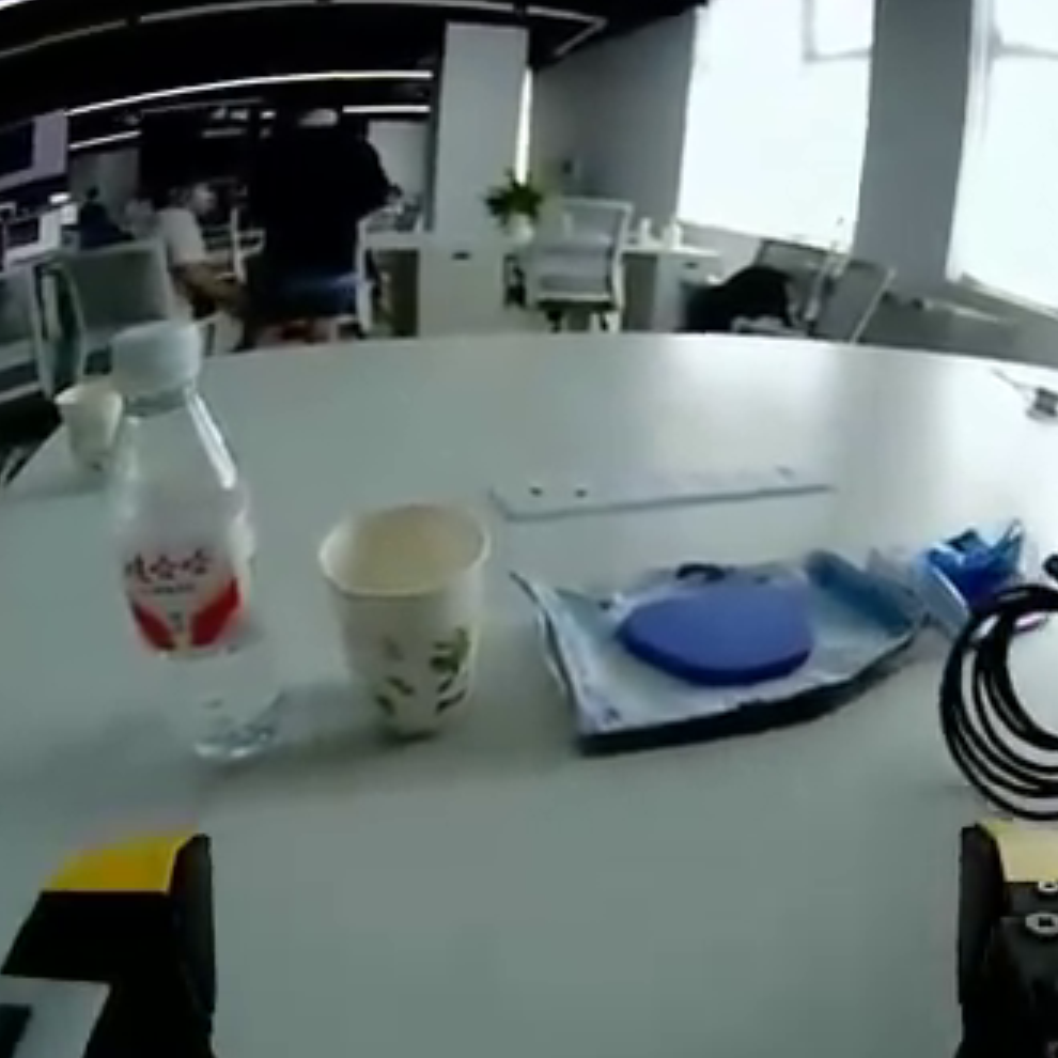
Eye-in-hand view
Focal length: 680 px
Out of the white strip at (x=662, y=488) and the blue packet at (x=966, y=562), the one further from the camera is the white strip.
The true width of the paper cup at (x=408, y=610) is 0.06 m.
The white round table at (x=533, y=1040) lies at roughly 0.17 m from the camera.
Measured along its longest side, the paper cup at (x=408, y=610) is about 0.10 m.
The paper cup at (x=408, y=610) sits 0.25 m from the camera.
